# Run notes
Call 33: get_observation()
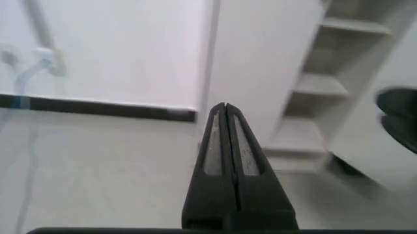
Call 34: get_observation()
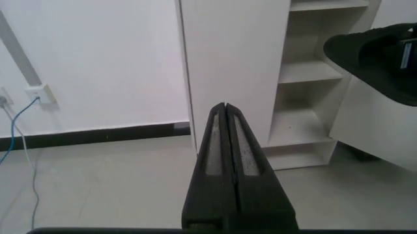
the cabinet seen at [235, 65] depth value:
451 millimetres
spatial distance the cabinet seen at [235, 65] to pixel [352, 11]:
312 millimetres
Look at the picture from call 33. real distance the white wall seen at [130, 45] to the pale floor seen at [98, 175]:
407 millimetres
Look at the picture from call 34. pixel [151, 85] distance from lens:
694 millimetres
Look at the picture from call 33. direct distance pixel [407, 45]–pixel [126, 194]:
761 millimetres
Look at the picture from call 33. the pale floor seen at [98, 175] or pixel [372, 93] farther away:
the pale floor seen at [98, 175]
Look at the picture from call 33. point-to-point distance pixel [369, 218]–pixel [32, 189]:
1003 millimetres
